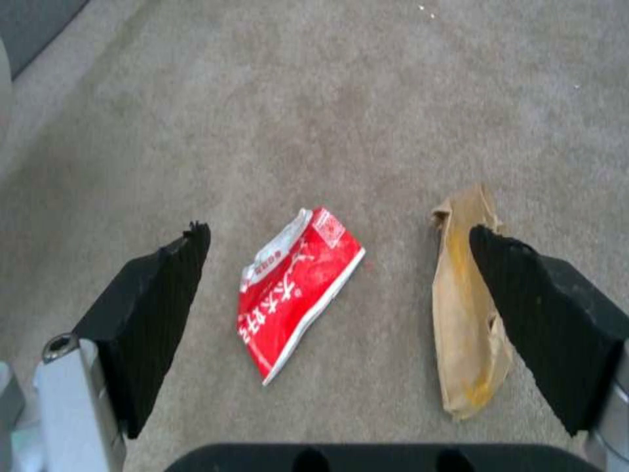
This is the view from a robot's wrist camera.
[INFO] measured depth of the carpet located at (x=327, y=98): 0.506 metres.
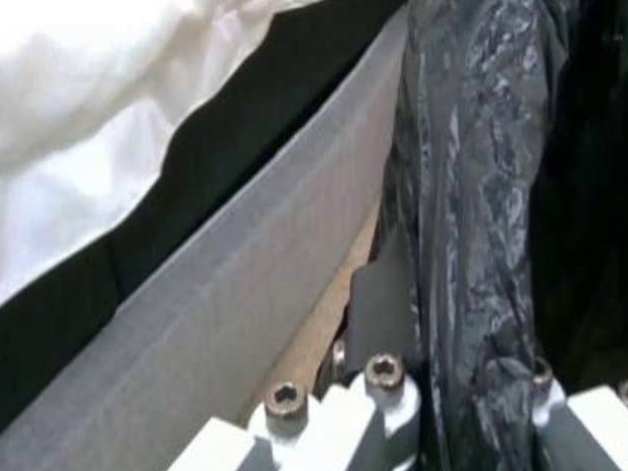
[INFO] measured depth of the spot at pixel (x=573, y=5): 0.124 metres.
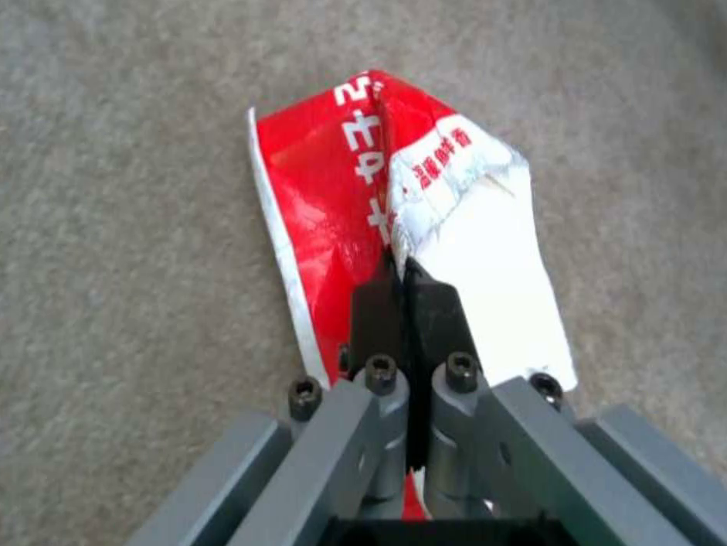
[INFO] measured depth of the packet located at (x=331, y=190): 0.153 metres.
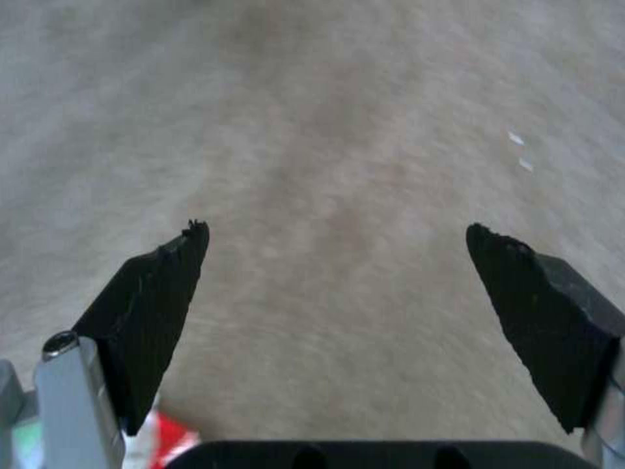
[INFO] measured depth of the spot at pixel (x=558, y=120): 0.385 metres.
